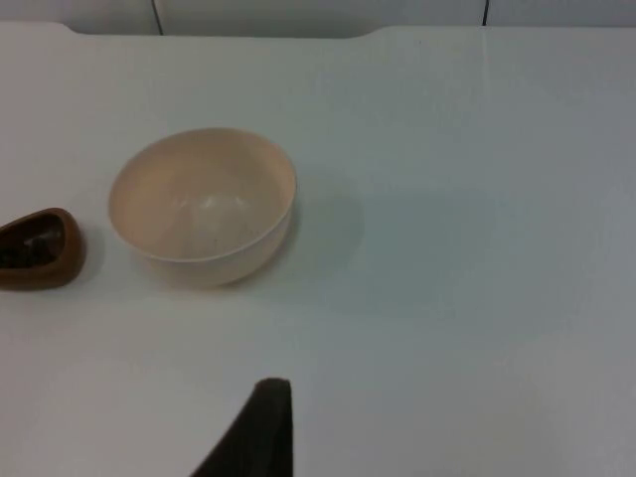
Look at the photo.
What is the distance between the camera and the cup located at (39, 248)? I'd say 51.5 cm.
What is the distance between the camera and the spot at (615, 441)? I'd say 38.7 cm.
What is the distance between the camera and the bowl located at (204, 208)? I'd say 54.4 cm.
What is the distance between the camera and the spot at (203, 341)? I'd say 45.6 cm.
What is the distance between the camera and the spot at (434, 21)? I'd say 72.0 cm.
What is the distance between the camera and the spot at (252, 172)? I'd say 51.7 cm.
